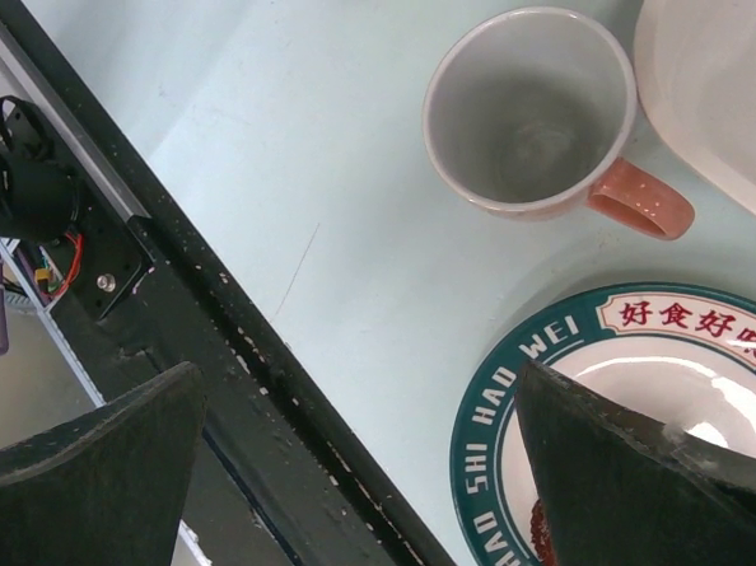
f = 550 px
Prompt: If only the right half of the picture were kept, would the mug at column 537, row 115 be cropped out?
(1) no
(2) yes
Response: (1) no

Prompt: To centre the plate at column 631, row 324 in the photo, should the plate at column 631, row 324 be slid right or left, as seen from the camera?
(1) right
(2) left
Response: (2) left

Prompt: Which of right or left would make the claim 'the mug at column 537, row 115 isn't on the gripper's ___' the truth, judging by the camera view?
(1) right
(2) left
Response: (2) left

